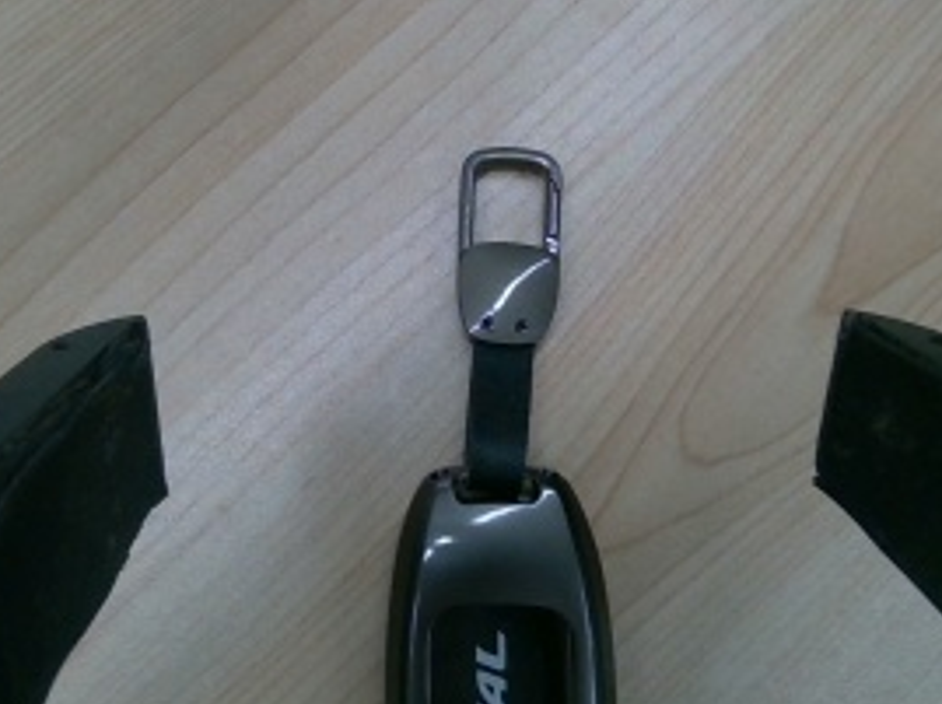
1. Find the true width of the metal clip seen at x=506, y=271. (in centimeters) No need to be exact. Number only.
2
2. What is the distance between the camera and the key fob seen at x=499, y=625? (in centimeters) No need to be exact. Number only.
14
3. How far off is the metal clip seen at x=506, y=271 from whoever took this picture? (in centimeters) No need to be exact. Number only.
15
